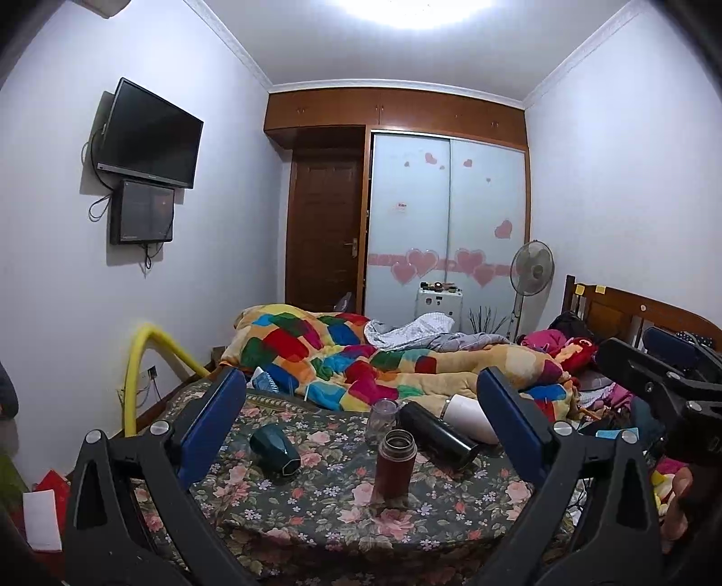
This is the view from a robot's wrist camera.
Camera-to-surface at 261,178 range, in feet?
Answer: 8.2 feet
Could you tell me how far apart the surface at 389,109 and the surface at 396,382 really are, in feet?
Answer: 7.8 feet
How far is the surface at 228,170 from where the picture was taken, in feet?
Answer: 6.1 feet
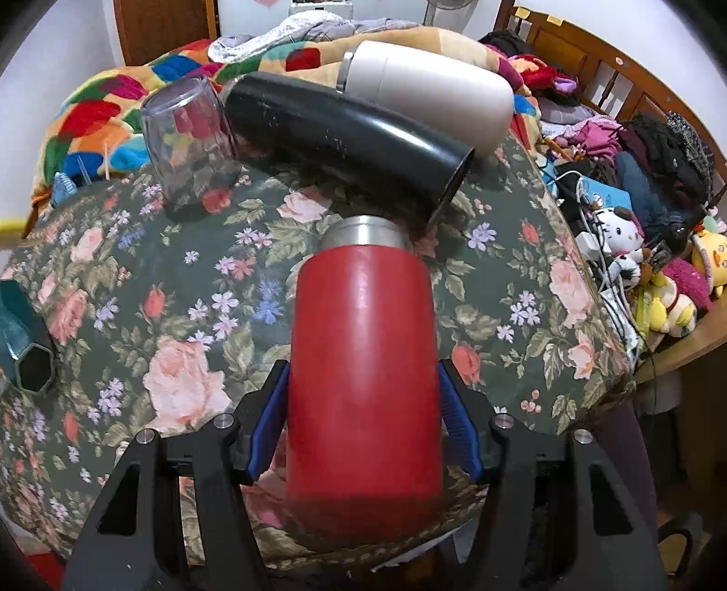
Camera-to-surface at 304,252 range, in feet?
Answer: 0.6 feet
Could you tell me how far apart the surface at 192,308 and the surface at 238,391 really are, in feet?
Answer: 0.2 feet
How far is the surface at 238,391 from where the picture was taken, in feet?
Answer: 0.4 feet
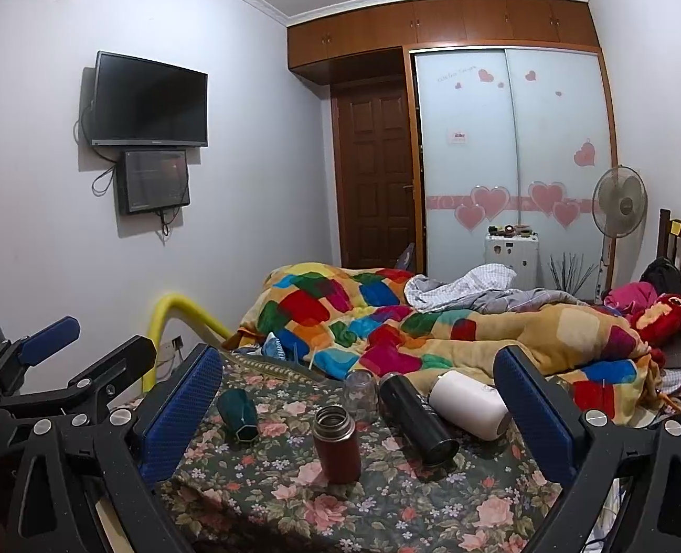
Camera-to-surface at 575,276 range, in feet?
Answer: 6.3 feet
Could you tell me how far apart the surface at 391,266 and the surface at 385,151 really are, in feet?
Answer: 3.7 feet
How far is the surface at 466,328 from where the picture was taken, in feet?
Answer: 3.1 feet
